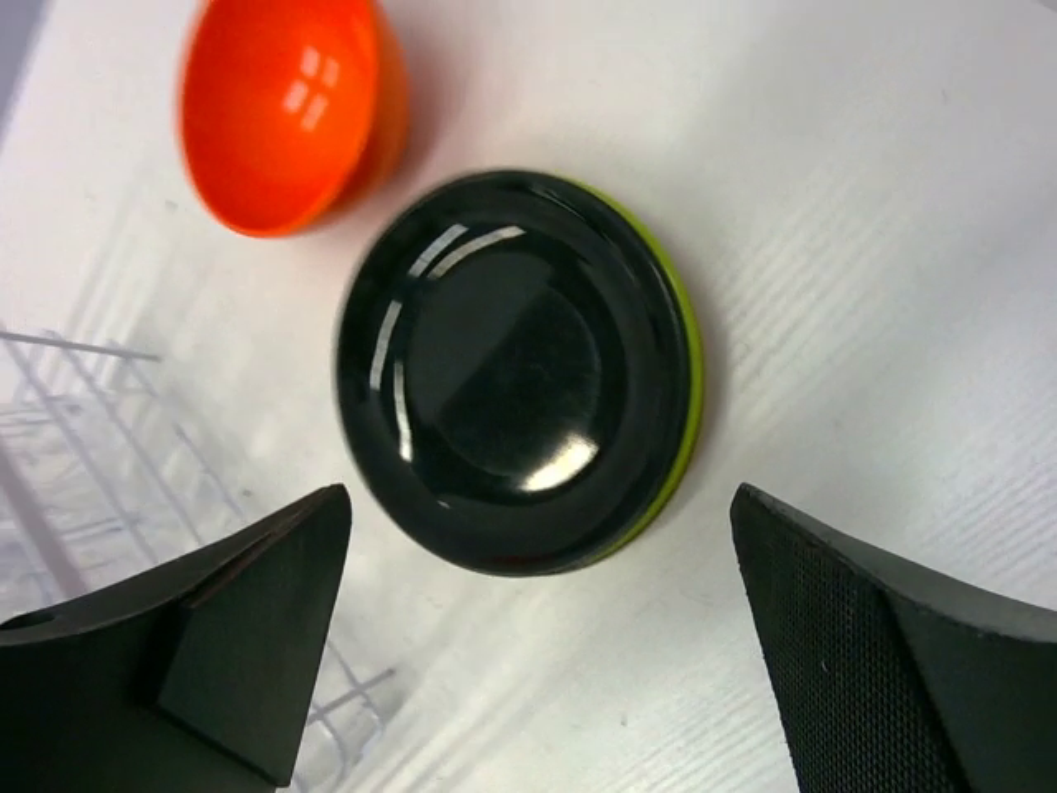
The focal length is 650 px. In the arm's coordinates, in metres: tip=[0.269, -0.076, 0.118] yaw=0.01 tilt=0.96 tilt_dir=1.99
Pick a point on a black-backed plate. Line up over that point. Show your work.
Black-backed plate: at (512, 372)
Spot straight below the gripper: (654, 454)
Gap right in the image ≈ -0.059 m
Gap up in the image ≈ 0.029 m
Image right, in the arm's axes = (cos(yaw), sin(yaw)) = (cos(0.01), sin(0.01)) = (1.000, 0.010)
Image up, in the arm's axes = (-sin(yaw), cos(yaw)) = (-0.010, 1.000)
Move = gap right * image right + gap up * image up = -0.059 * (1.000, 0.010) + 0.029 * (-0.010, 1.000) = (-0.059, 0.028) m
New position = tip + move = (0.269, -0.076) + (-0.059, 0.028) = (0.210, -0.048) m
Distance to move = sqrt((-0.059)^2 + 0.028^2) = 0.065 m
Lined up before moving (within 0.02 m)? 0.065 >= 0.02, so no
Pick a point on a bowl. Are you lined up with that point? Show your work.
Bowl: at (289, 108)
Spot straight below the gripper: (654, 454)
Gap right in the image ≈ -0.164 m
Gap up in the image ≈ 0.146 m
Image right, in the arm's axes = (cos(yaw), sin(yaw)) = (cos(0.01), sin(0.01)) = (1.000, 0.010)
Image up, in the arm's axes = (-sin(yaw), cos(yaw)) = (-0.010, 1.000)
Move = gap right * image right + gap up * image up = -0.164 * (1.000, 0.010) + 0.146 * (-0.010, 1.000) = (-0.165, 0.144) m
New position = tip + move = (0.269, -0.076) + (-0.165, 0.144) = (0.104, 0.068) m
Distance to move = sqrt((-0.165)^2 + 0.144^2) = 0.219 m
Lined up (within 0.02 m)? 0.219 >= 0.02, so no
